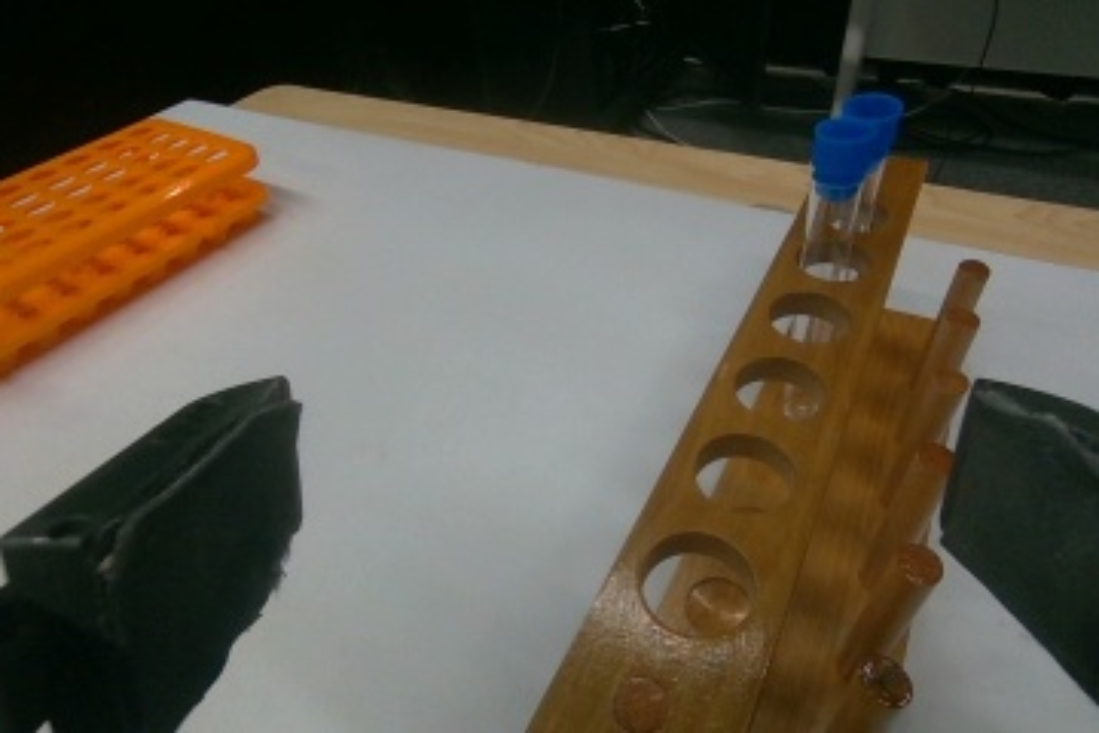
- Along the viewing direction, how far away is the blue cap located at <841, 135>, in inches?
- Maybe 7.3 in.
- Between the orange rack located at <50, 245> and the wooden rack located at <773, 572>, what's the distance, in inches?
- ~15.4 in
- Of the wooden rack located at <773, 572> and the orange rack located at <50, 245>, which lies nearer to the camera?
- The wooden rack is nearer the lens.
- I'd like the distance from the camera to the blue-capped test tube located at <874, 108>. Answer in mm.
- Roughly 194 mm from the viewpoint.
